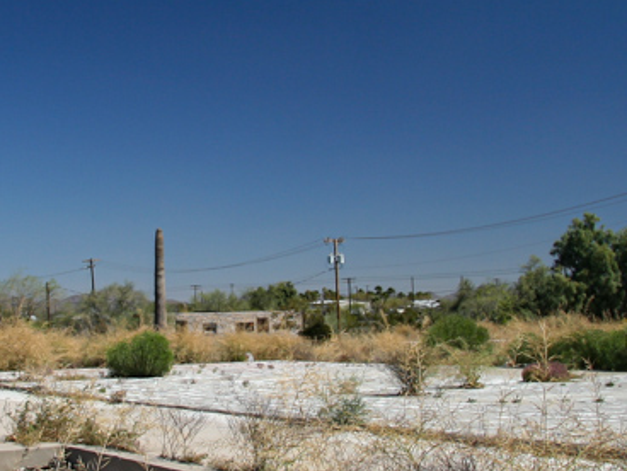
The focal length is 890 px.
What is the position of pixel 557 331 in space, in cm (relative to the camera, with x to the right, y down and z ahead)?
(494, 196, 1891)

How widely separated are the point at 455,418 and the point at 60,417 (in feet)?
11.7

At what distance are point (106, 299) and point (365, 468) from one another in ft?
117

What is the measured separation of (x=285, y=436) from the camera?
246 inches

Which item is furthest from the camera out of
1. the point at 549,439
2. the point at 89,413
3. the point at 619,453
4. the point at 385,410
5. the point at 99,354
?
the point at 99,354

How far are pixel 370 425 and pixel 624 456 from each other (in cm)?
252

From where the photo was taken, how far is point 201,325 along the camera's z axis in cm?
4866

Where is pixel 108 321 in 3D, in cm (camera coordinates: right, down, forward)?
(-729, 305, 3097)

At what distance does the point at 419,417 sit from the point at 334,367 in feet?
35.1

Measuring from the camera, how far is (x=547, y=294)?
46133 mm

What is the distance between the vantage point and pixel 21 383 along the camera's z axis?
13724 millimetres

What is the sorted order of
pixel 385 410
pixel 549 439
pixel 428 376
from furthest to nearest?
1. pixel 428 376
2. pixel 385 410
3. pixel 549 439

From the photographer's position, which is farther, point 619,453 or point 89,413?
point 89,413

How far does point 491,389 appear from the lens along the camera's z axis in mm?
12462

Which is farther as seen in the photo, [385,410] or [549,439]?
[385,410]

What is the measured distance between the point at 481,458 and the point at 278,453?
1.45 m

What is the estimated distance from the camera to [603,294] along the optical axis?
46650mm

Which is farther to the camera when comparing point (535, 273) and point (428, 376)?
point (535, 273)

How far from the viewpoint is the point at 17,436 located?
750 centimetres

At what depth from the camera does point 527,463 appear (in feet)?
18.3

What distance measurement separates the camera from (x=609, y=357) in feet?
52.3

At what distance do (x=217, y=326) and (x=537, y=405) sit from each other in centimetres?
4262

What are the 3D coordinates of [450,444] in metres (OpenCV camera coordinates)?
(0.91, 1.41, 6.18)
